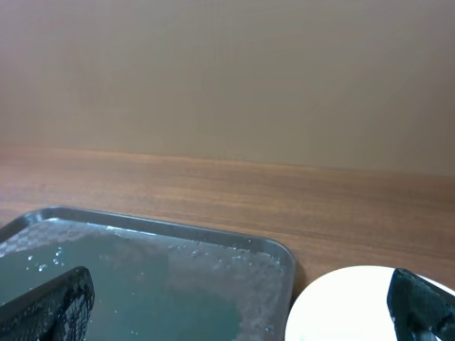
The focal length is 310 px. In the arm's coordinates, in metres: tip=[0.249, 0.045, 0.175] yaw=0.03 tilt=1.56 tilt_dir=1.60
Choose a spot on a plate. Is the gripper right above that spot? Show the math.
Plate: at (348, 303)
Spot straight below the gripper: below the image
Error right in the image: about 0.102 m
Error up in the image: about 0.146 m
Image right, in the arm's axes = (cos(yaw), sin(yaw)) = (cos(0.03), sin(0.03)) = (1.000, 0.030)
Image up, in the arm's axes = (-sin(yaw), cos(yaw)) = (-0.030, 1.000)
Move = error right * image right + error up * image up = 0.102 * (1.000, 0.030) + 0.146 * (-0.030, 1.000) = (0.098, 0.149) m
Goal = tip + move = (0.249, 0.045) + (0.098, 0.149) = (0.347, 0.194) m
Length of the move = sqrt(0.098^2 + 0.149^2) = 0.178 m
Lined up (within 0.02 m)? 0.178 >= 0.02, so no
